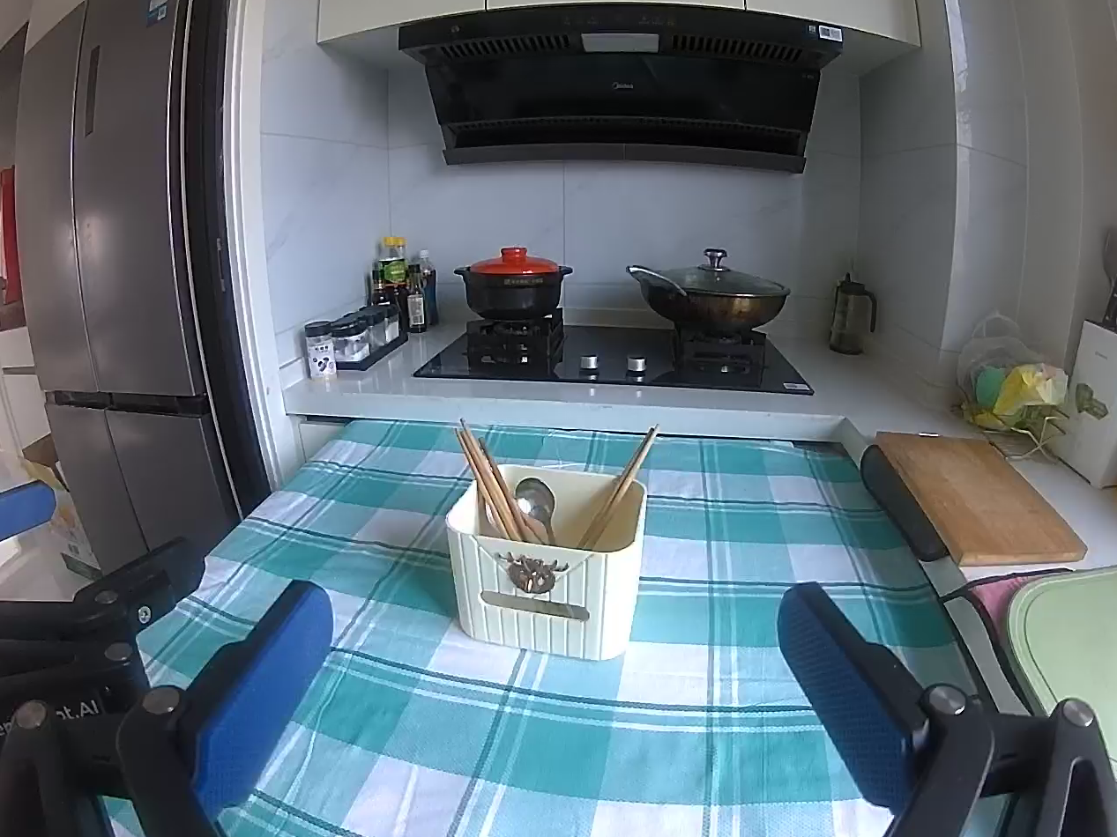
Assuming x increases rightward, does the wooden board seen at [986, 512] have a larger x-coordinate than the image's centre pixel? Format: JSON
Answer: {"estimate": "yes"}
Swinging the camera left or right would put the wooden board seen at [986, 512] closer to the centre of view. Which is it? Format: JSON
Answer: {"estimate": "right"}
